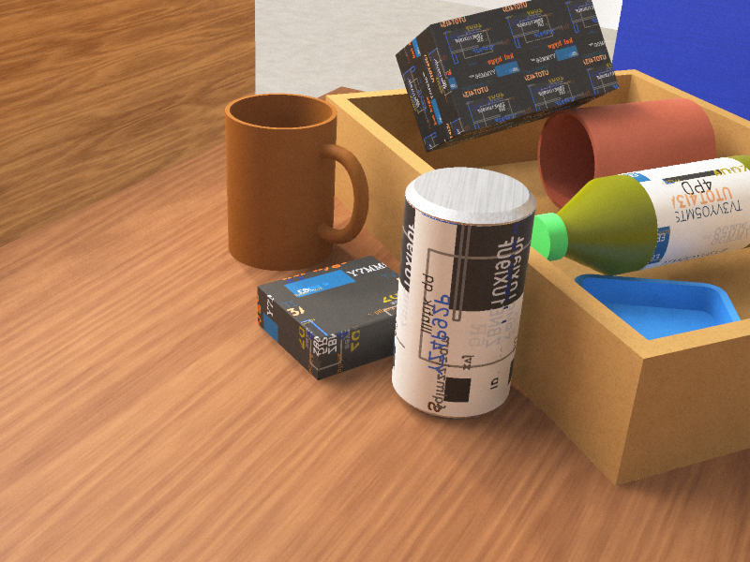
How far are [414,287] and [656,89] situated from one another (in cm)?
44.2

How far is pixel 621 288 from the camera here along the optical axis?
2.026 ft

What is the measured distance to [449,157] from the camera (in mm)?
815

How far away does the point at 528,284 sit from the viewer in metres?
0.519

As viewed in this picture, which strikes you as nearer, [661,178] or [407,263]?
[407,263]

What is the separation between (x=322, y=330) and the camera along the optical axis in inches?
21.02

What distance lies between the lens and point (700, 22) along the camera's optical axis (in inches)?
95.72

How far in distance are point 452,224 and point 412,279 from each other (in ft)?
0.141

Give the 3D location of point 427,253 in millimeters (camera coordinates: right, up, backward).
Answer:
(26, 14, -470)

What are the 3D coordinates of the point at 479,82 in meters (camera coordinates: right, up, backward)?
(0.073, 0.138, -0.666)

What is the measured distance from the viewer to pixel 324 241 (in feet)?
2.171

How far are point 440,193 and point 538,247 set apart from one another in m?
0.144

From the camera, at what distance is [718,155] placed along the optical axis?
2.530 ft

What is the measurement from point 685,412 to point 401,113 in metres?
0.389

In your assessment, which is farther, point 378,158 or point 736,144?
point 736,144

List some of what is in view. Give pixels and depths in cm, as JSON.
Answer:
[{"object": "box", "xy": [504, 68], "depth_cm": 67.3}, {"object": "bottle", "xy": [652, 217], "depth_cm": 59.3}]

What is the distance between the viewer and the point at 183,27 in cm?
95.6
